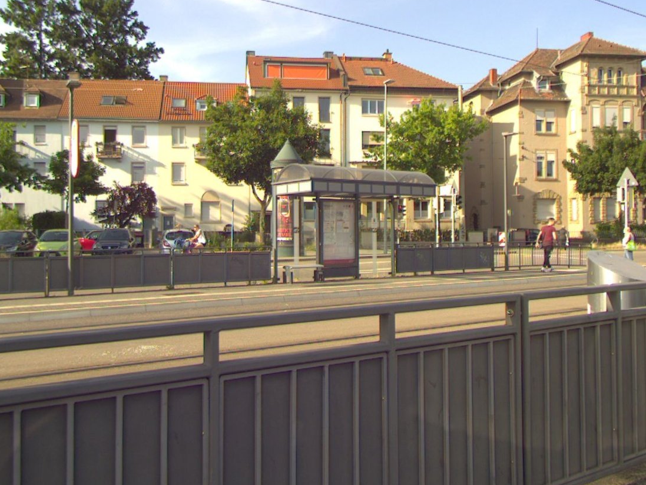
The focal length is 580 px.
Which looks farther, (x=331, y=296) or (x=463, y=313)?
(x=331, y=296)

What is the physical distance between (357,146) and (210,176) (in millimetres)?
12795

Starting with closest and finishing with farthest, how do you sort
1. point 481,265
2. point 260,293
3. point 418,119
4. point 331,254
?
point 260,293 < point 331,254 < point 481,265 < point 418,119

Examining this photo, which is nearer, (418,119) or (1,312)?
(1,312)

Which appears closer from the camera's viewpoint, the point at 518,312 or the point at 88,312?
the point at 88,312

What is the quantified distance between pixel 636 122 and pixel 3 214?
53055 millimetres

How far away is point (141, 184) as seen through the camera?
41.4 m

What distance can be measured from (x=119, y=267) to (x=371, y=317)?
6.41 meters

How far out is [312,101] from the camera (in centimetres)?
4899

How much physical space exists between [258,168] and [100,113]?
635 inches

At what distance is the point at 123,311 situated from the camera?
1013 centimetres

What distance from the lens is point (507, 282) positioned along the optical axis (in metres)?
15.9

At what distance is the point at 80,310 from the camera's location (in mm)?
9882

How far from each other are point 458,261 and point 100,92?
127 ft

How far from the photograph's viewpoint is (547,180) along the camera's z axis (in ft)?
176

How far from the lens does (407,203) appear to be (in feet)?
160

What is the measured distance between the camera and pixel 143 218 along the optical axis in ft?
154

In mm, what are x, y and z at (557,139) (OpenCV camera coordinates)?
(20834, -8929, 53495)

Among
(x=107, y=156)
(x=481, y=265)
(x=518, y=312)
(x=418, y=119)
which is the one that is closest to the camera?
(x=518, y=312)

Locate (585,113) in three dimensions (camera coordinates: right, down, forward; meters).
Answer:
(22.48, -10.74, 51.70)

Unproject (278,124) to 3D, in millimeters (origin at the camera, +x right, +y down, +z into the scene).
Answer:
(-2853, -7111, 36064)

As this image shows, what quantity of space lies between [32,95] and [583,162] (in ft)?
142

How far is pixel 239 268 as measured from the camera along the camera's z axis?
14.9m
